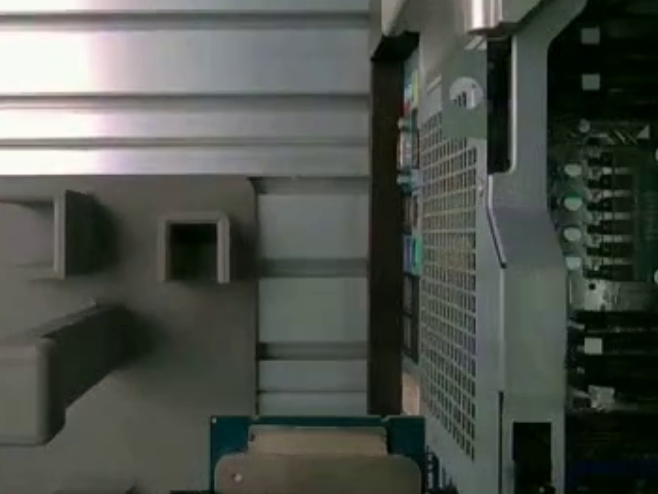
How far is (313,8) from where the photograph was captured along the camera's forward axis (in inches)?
14.09

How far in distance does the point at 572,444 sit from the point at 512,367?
0.588 feet

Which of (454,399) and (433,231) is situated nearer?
(454,399)

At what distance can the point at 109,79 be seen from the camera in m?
0.352

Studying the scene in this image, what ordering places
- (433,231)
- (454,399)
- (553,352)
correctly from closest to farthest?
(553,352) < (454,399) < (433,231)

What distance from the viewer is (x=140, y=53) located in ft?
1.158

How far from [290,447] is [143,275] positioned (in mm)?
211

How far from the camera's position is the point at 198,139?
356 mm

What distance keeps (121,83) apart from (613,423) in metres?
0.279

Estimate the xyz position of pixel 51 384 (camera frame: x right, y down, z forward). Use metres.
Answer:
(-0.080, 0.040, 0.212)

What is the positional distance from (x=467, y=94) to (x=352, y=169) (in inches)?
6.12

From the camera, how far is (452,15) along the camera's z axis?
0.804ft

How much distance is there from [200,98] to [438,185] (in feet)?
0.458

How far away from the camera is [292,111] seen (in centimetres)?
35.9

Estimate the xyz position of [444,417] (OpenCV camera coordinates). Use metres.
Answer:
(0.039, 0.058, 0.260)

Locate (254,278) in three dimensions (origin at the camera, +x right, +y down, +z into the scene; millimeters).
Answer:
(-36, 15, 354)

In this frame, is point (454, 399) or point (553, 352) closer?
point (553, 352)

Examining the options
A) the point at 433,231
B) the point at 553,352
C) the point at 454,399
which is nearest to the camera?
the point at 553,352

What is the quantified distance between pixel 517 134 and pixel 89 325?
0.180m

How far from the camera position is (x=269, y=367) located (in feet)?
1.178

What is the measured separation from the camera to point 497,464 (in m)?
0.197

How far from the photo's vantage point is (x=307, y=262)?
0.360 m

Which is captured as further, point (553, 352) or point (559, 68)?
point (559, 68)
